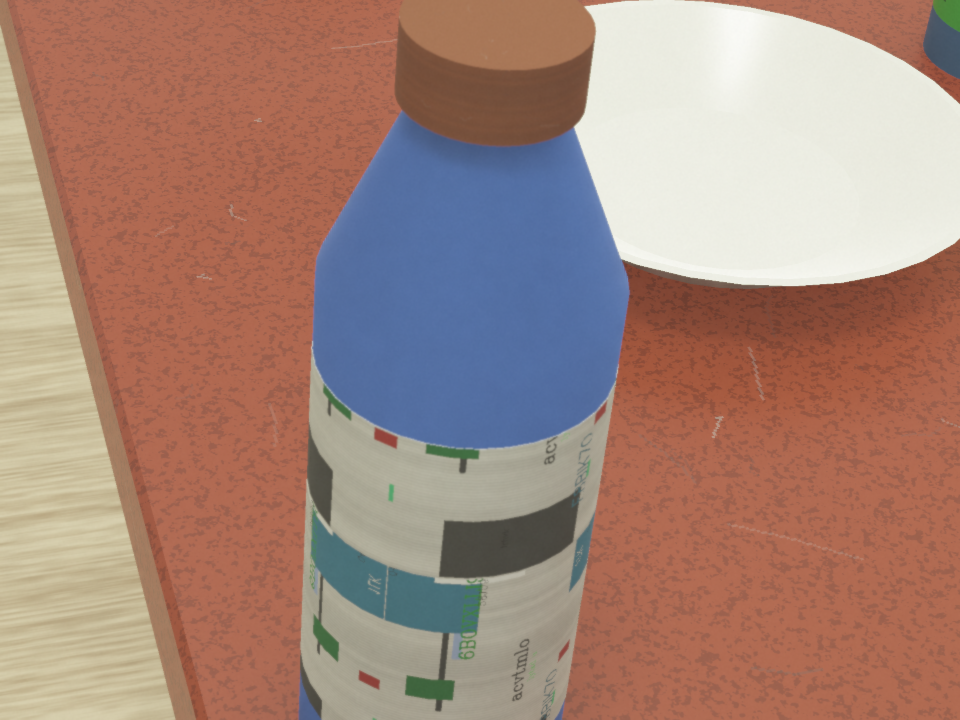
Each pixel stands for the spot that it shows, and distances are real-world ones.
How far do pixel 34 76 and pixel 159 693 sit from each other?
0.791 metres

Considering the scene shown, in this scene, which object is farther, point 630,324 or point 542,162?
point 630,324

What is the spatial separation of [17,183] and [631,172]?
51.02 inches

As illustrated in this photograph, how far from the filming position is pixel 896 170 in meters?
0.554

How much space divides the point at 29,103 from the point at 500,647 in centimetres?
30.1

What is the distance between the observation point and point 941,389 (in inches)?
19.37

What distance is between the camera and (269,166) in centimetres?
54.8

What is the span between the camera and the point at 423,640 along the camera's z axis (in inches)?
13.50

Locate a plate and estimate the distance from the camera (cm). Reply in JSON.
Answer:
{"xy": [764, 148], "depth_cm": 56.9}

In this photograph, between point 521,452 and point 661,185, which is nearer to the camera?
point 521,452

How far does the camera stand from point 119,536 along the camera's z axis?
4.643 ft

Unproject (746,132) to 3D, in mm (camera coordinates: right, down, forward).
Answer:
(78, -67, 576)

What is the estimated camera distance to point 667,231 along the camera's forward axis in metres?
0.531

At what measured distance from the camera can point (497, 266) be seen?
11.89 inches

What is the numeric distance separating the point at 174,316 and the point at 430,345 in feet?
0.646

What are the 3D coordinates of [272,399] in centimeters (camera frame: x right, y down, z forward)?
(-4.9, 0.9, 46.8)

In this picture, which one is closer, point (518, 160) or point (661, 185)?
point (518, 160)

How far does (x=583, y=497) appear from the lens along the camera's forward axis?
338 mm
